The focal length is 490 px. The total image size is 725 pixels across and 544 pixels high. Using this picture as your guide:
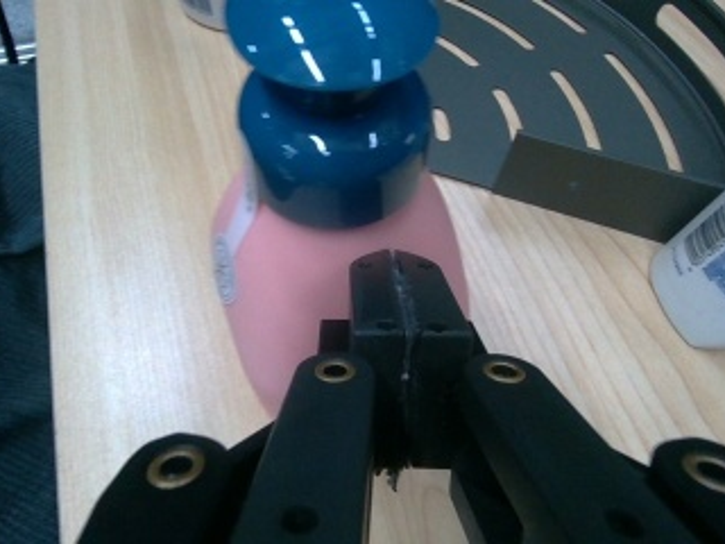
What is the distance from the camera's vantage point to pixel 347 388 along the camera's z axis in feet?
0.228

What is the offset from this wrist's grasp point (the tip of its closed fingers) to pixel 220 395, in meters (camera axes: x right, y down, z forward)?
(-0.059, 0.042, 0.078)

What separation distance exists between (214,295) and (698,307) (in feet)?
0.650

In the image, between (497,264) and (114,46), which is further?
(114,46)

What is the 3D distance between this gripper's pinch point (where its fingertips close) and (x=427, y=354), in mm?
36

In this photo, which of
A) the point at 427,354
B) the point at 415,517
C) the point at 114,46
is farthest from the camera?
the point at 114,46

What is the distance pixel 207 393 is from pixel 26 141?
202 mm

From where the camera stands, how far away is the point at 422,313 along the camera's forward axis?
3.19 inches

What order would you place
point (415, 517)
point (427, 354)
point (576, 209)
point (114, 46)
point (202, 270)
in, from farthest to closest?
point (114, 46) → point (576, 209) → point (202, 270) → point (415, 517) → point (427, 354)

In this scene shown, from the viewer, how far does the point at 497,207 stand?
0.244 metres

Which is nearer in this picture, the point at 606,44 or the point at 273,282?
the point at 273,282

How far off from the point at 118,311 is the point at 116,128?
0.111 meters

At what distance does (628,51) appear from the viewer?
0.306 meters

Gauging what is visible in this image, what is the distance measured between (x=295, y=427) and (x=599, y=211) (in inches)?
8.48

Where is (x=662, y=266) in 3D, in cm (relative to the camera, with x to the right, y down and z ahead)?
(13.1, -0.2, 21.9)

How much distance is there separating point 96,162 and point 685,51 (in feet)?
1.122

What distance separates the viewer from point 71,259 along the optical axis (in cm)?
21.6

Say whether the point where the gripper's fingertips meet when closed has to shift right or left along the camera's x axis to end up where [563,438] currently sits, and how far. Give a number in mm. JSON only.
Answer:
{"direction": "right", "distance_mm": 20}

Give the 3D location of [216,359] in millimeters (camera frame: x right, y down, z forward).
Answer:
(-59, 35, 197)

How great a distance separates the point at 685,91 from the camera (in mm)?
290

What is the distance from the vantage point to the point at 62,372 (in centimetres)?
19.0

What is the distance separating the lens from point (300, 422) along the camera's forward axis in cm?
6.3

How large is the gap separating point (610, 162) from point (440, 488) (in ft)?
0.491

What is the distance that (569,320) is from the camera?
0.708ft

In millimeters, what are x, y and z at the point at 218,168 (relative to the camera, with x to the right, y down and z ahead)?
(-73, -52, 247)

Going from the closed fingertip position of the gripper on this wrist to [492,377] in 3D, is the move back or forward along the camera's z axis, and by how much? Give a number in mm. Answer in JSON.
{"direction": "back", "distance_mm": 39}
